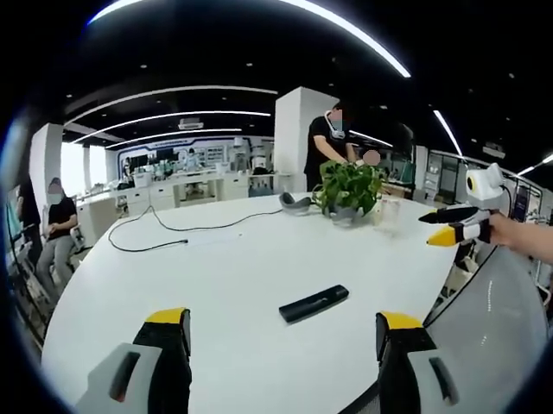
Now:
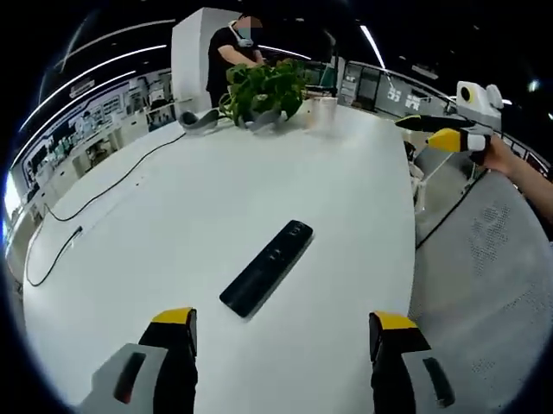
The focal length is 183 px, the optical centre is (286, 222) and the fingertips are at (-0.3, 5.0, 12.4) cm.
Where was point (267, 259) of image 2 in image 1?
[315, 299]
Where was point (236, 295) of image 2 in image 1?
[289, 311]
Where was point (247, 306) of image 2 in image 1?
[292, 318]
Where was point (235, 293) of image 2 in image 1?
[289, 309]
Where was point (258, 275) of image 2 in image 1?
[306, 305]
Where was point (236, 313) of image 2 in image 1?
[284, 320]
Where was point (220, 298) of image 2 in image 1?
[279, 309]
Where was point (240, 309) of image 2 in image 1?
[287, 318]
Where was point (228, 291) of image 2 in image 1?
[285, 307]
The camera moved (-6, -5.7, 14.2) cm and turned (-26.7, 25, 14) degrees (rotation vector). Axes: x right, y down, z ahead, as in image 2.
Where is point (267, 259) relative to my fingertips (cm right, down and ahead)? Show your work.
Same point in image 1: (315, 299)
Lens distortion: too large to triangulate
Depth ≈ 21.7 cm
Right of the camera = (x - centre x) × depth / focal length = (267 - 286) × 21.7 / 183 = -2.3 cm
Down from the camera = (y - centre y) × depth / focal length = (259 - 222) × 21.7 / 183 = 4.4 cm
From the fingertips = (right, down, depth) - fingertips = (-2.3, 4.4, 21.7) - (-0.3, 5.0, 12.4) = (-2.0, -0.6, 9.3) cm
If I closed now, would that point be between the fingertips? no
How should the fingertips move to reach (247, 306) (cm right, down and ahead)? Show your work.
Same point in image 1: (292, 318)
Lens distortion: too large to triangulate
Depth ≈ 17.5 cm
Right of the camera ≈ -4.1 cm
Down from the camera ≈ 8.8 cm
From the fingertips = (right, down, depth) - fingertips = (-4.1, 8.8, 17.5) - (-0.3, 5.0, 12.4) = (-3.8, 3.8, 5.1) cm
If I closed now, would that point be between the fingertips? no
